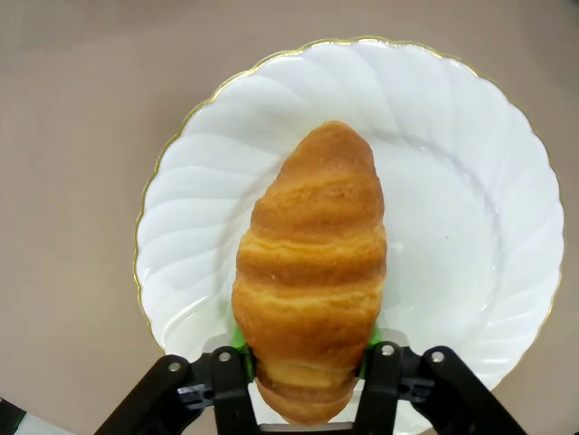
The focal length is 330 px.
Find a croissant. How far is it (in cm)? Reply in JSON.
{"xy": [306, 299], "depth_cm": 10.6}
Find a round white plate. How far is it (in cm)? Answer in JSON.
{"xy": [473, 217], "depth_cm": 13.4}
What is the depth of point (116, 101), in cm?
13.8
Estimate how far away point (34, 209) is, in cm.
15.7
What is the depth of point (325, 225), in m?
0.11
